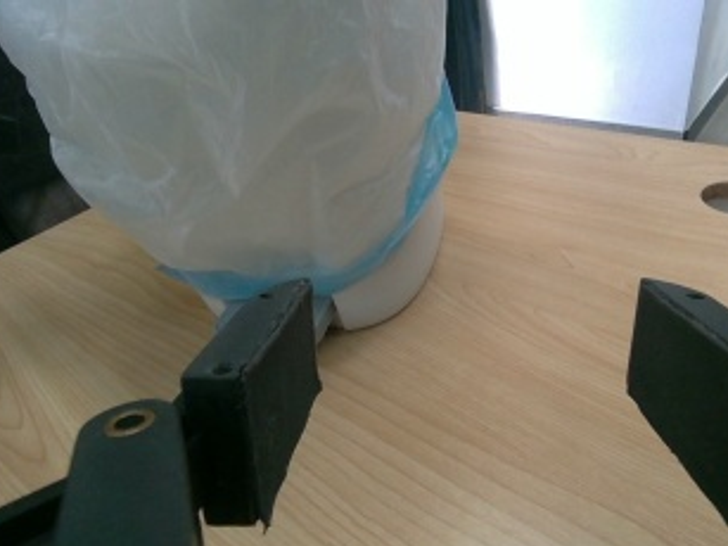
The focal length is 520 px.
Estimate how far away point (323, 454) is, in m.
0.260
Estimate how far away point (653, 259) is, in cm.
34.1
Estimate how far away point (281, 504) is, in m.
0.242
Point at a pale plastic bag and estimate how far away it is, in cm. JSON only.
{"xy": [250, 119], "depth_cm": 20.3}
